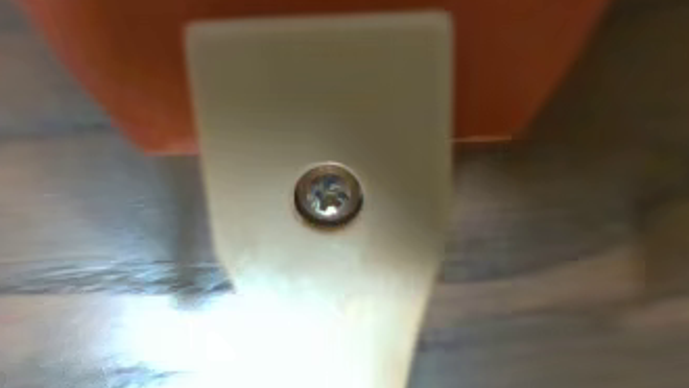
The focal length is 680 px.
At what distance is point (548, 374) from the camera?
0.121 metres

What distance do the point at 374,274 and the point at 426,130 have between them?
0.022m

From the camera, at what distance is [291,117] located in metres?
0.088

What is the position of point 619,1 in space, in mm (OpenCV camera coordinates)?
(40, -28, 99)

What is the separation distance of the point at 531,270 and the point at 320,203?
43 mm

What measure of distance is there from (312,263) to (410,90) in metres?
0.028

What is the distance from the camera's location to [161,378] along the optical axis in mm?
122

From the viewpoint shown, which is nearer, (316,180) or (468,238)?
(316,180)

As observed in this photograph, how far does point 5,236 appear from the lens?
113 mm

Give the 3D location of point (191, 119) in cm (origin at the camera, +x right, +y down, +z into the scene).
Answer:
(-2.0, -1.0, 9.2)

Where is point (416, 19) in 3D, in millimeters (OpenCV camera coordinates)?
(9, -21, 85)

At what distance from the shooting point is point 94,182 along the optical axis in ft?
0.361

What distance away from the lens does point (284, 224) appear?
0.306ft

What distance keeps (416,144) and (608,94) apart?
1.41 inches

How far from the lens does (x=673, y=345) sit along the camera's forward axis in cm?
11.8

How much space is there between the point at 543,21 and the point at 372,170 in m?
0.030

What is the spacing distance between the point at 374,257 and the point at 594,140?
4.1 centimetres

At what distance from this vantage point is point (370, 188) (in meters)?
0.091

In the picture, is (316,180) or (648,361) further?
(648,361)

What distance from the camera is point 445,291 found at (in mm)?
115
